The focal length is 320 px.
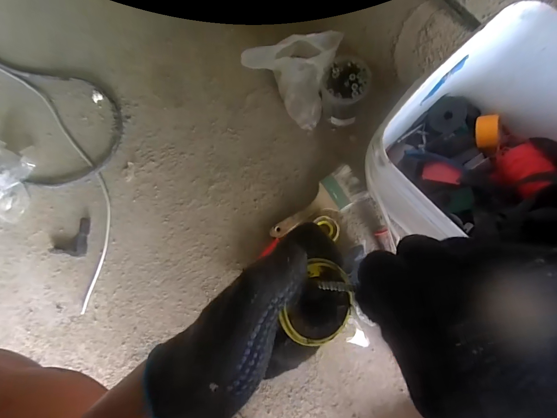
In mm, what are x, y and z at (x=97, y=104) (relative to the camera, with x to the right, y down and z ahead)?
(-386, -223, 695)

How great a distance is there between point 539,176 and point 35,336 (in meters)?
0.945

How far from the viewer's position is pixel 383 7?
64.2 centimetres

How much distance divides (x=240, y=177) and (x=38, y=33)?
1.879ft

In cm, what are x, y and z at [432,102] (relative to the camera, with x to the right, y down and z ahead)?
(26.7, -18.5, 55.8)

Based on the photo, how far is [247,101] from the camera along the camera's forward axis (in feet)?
2.175

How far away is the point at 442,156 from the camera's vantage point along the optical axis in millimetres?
540

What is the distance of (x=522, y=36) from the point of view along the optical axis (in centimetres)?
40.2

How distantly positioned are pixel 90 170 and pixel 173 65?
0.285m

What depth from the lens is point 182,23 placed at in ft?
2.324

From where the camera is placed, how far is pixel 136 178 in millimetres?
681

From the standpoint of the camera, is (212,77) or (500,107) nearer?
(500,107)

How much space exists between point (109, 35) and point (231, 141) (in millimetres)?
384

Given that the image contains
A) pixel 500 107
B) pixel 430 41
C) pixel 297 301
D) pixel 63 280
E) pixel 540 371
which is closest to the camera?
pixel 540 371

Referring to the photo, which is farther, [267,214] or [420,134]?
[267,214]

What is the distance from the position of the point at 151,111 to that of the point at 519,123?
68.3 cm

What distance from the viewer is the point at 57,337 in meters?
0.673

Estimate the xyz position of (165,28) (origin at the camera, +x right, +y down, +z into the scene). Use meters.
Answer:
(-0.246, -0.393, 0.709)

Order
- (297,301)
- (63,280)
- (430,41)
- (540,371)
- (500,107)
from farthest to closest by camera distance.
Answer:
(63,280)
(430,41)
(500,107)
(297,301)
(540,371)

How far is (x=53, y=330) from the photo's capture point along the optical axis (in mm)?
675

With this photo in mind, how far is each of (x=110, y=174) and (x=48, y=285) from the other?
26.7cm

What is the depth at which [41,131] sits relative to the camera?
704mm

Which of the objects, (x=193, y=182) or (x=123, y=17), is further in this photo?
(x=123, y=17)
